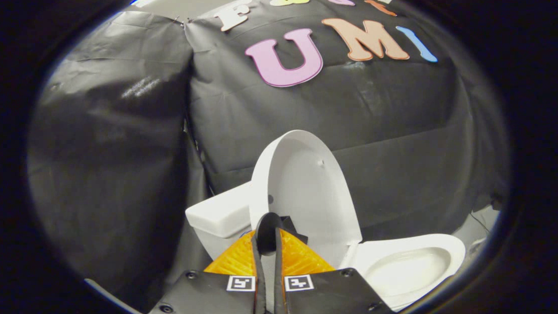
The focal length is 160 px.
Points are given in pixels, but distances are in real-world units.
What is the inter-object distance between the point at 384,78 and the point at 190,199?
2.907ft

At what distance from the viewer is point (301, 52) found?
52.6 centimetres

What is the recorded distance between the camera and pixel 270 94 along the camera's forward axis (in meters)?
0.590

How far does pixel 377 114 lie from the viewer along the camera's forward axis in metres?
0.500

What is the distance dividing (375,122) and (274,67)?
44.8 cm

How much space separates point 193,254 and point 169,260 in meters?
0.090

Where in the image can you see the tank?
(218,214)

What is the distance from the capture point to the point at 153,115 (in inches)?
16.82

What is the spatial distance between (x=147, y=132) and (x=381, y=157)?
80.2 centimetres

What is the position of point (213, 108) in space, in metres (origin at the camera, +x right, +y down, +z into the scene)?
(-0.281, -0.242, 0.645)

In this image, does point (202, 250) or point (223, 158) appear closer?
point (202, 250)

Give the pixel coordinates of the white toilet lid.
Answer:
[305,190]

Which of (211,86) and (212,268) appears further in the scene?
(211,86)

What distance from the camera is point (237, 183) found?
66.0cm

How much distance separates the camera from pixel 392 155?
501mm

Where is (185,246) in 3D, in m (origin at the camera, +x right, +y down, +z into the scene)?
(-0.287, 0.314, 0.376)

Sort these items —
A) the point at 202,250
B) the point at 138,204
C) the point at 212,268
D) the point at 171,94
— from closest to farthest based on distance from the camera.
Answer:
the point at 212,268, the point at 138,204, the point at 202,250, the point at 171,94

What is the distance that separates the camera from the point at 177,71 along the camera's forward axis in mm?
526

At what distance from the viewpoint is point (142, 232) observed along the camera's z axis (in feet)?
0.893
